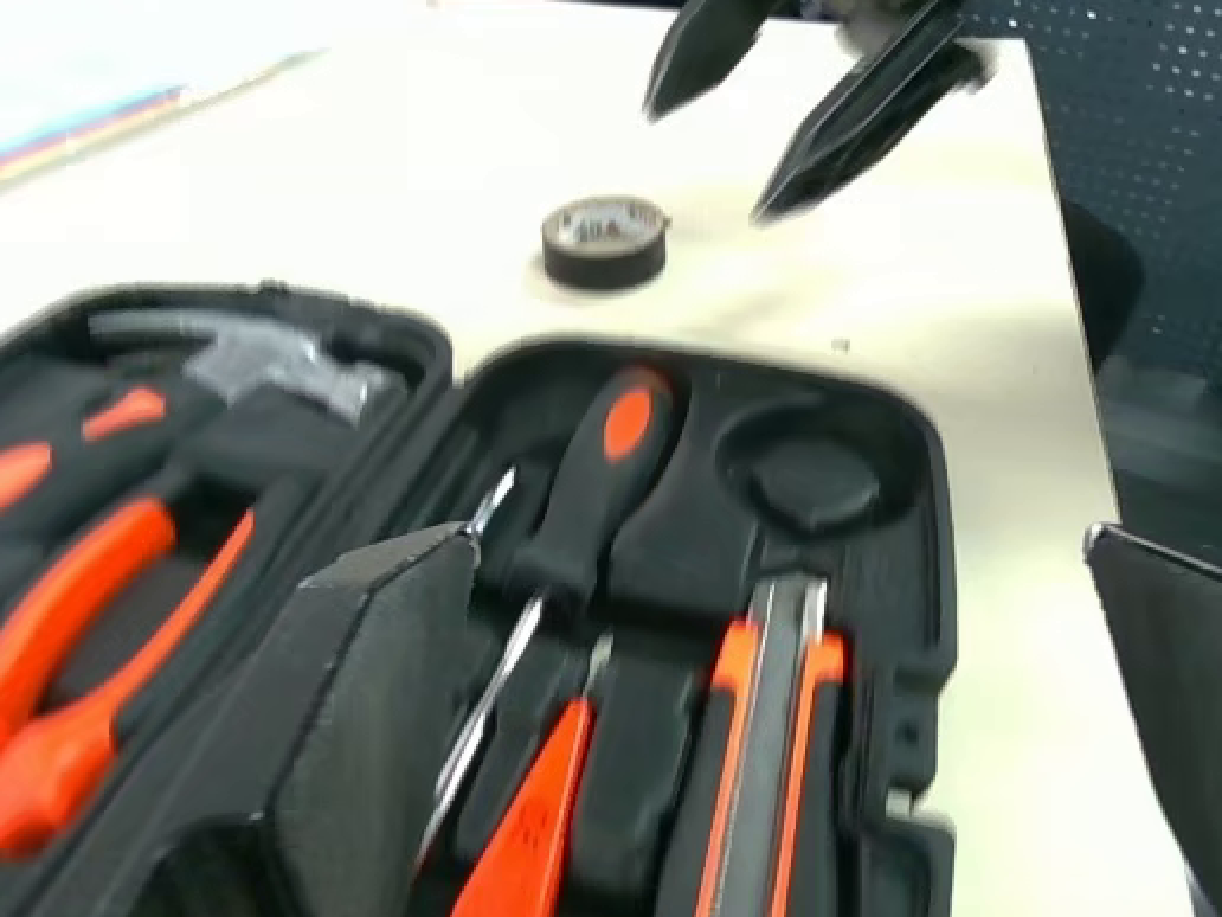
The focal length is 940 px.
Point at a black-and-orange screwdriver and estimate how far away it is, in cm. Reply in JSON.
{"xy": [612, 458], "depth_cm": 25.4}
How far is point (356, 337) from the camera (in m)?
0.29
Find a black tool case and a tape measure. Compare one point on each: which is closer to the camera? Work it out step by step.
Black tool case: at (233, 915), depth ≈ 6.2 cm
Tape measure: at (602, 245), depth ≈ 36.6 cm
Depths: 6.2 < 36.6
Answer: black tool case
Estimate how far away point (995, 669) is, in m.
0.24
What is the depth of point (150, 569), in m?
0.23
